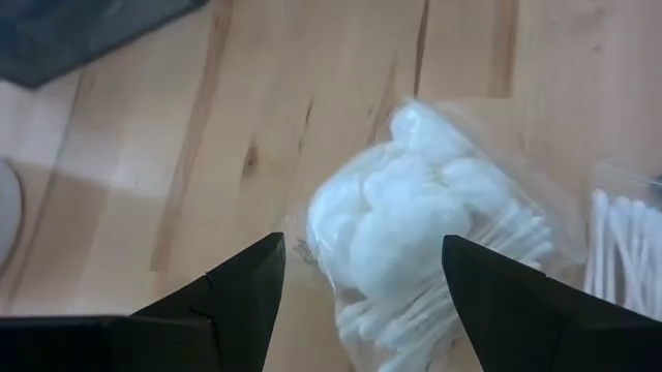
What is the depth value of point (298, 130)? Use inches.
7.1 in.

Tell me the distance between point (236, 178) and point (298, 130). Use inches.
1.7 in.

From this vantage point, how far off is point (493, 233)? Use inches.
5.0 in.

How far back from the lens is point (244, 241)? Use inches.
6.8 in.

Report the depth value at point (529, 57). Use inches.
6.3 in.

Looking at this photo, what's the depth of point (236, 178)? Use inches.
7.2 in.

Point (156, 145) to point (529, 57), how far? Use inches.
8.2 in.

